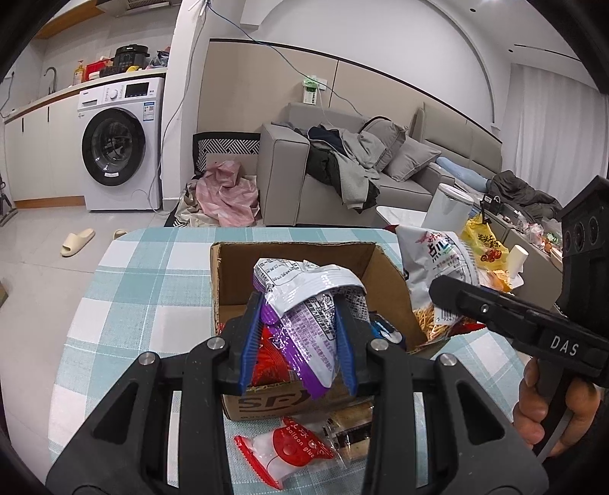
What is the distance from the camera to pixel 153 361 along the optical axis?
6.1cm

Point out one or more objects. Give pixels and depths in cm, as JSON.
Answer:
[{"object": "yellow bag", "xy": [483, 244], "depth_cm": 82.3}, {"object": "white bin", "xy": [449, 206], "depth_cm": 71.8}, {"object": "open cardboard box", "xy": [385, 274], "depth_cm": 31.5}, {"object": "sofa", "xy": [289, 179], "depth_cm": 148.1}]

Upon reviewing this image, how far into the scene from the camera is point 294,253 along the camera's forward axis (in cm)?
30.9

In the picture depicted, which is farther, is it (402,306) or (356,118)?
(356,118)

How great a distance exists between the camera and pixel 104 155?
1.246 metres

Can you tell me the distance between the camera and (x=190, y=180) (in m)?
1.891

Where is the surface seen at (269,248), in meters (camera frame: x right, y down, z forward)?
(-0.037, 0.012, 0.297)

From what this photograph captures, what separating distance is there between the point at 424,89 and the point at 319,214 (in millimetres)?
2174

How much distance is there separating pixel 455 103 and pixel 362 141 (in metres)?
1.977

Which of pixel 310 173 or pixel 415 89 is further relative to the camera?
pixel 415 89

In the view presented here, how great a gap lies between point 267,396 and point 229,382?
0.113 m

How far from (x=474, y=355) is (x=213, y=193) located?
182.4 cm

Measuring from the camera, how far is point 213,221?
1469 millimetres

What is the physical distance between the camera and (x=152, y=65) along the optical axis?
1.113 metres

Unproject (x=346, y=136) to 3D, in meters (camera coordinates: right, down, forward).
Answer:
(0.388, -0.819, 1.734)

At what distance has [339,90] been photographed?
2005 mm

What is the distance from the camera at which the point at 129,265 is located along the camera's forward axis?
36.7 cm

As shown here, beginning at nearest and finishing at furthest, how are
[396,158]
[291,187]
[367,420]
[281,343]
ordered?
[281,343] < [367,420] < [291,187] < [396,158]
